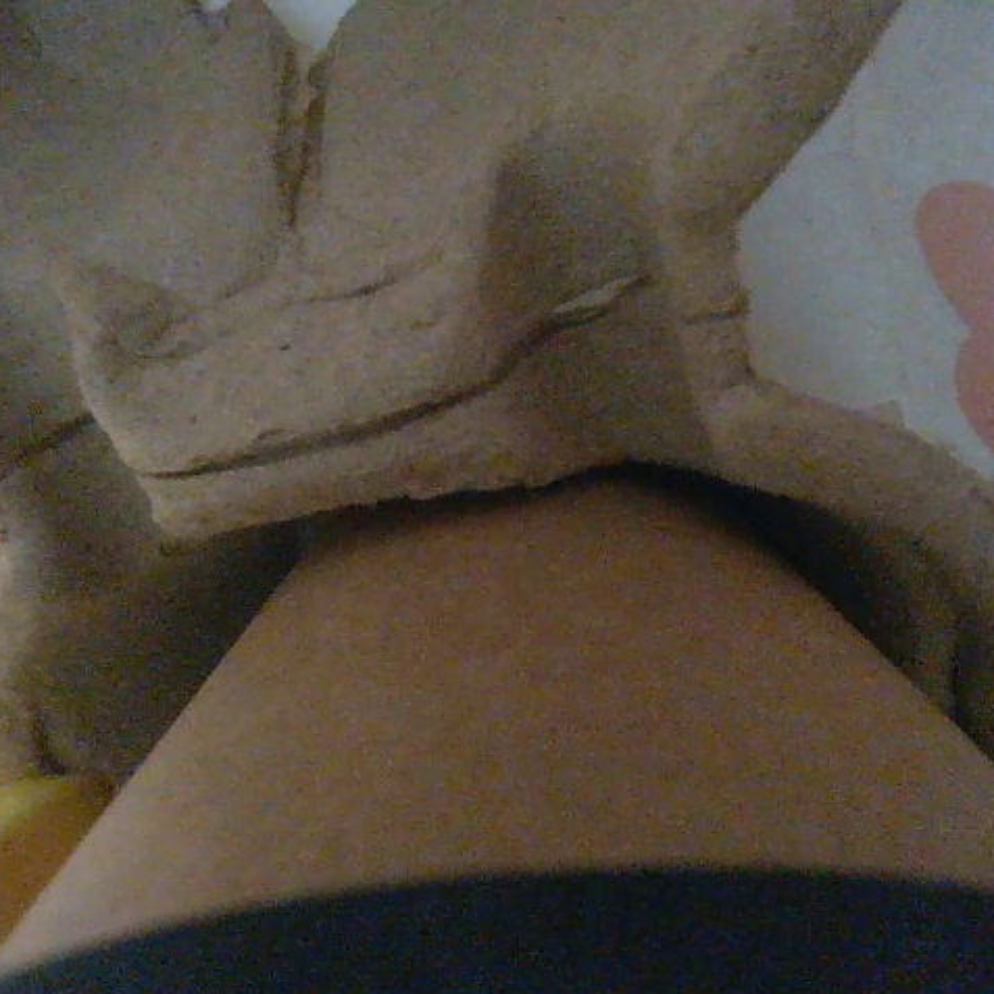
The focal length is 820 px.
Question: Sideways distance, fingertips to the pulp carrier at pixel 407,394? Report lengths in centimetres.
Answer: Left: 1.1 centimetres.

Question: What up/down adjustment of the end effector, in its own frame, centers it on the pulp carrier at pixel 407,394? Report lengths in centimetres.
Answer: Up: 4.6 centimetres.

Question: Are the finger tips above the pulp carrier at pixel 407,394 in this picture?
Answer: No.

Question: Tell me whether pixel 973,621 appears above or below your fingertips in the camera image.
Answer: Above.

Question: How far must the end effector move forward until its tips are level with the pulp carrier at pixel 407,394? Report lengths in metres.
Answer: 0.009 metres.

